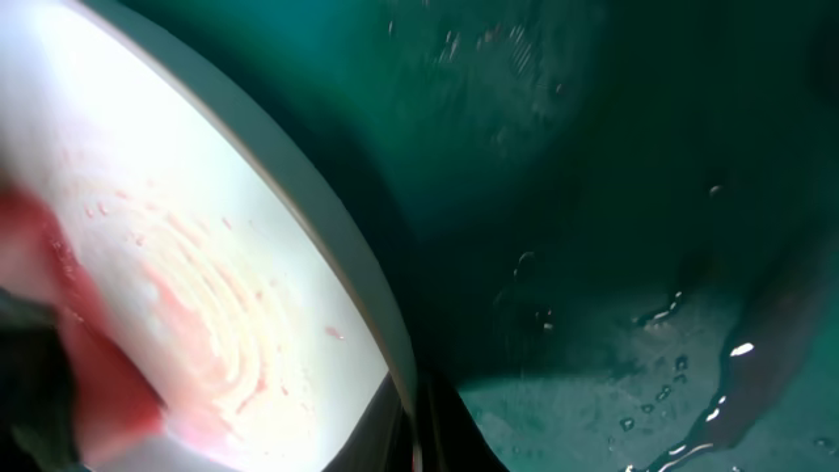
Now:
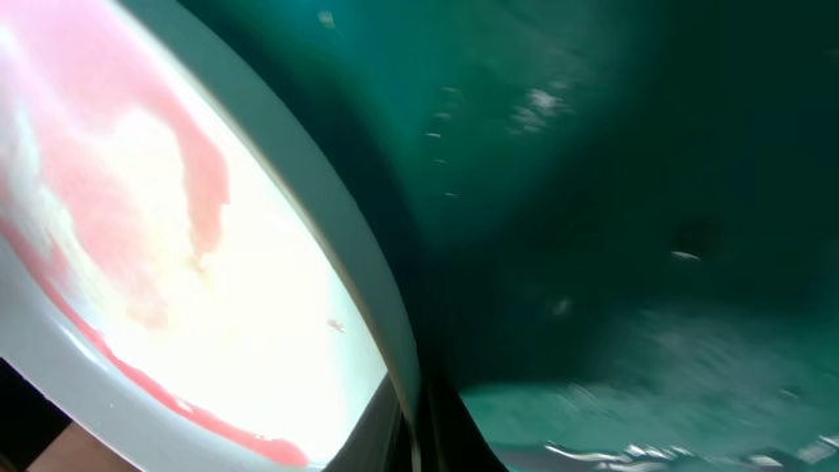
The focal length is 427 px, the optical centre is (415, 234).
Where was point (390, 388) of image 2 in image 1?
on the gripper
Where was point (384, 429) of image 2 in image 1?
on the gripper
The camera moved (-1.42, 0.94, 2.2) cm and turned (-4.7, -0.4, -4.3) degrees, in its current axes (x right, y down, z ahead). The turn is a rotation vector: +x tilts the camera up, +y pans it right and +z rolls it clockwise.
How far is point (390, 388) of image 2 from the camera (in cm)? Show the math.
Match in image 1: it moves with the camera, so can't triangulate
Estimated depth ≈ 7.9 cm
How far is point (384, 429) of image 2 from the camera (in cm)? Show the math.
Match in image 1: it moves with the camera, so can't triangulate
Estimated depth ≈ 6.5 cm
